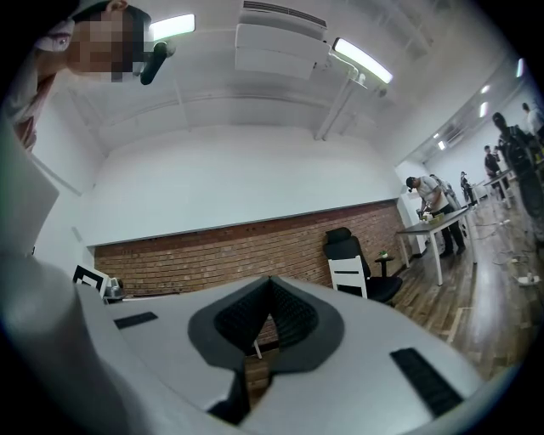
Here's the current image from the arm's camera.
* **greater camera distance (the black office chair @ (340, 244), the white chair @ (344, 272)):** black office chair
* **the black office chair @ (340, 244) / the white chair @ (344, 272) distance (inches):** 19
